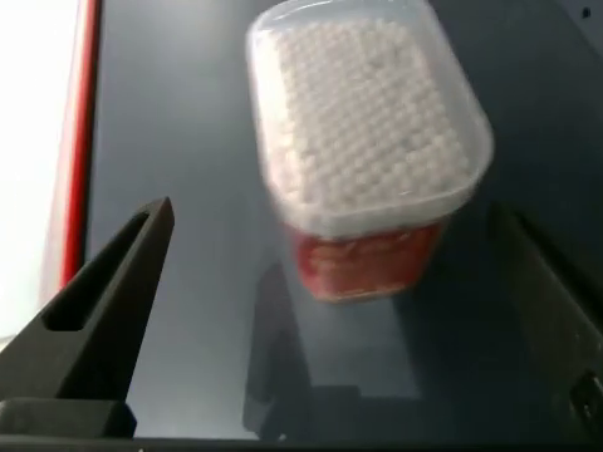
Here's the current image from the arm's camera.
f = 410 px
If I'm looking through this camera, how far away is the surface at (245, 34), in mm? 269
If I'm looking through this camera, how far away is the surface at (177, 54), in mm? 264
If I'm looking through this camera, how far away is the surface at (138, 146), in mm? 231
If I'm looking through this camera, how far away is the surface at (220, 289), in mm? 189
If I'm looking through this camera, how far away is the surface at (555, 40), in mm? 248
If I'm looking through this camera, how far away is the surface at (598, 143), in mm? 212
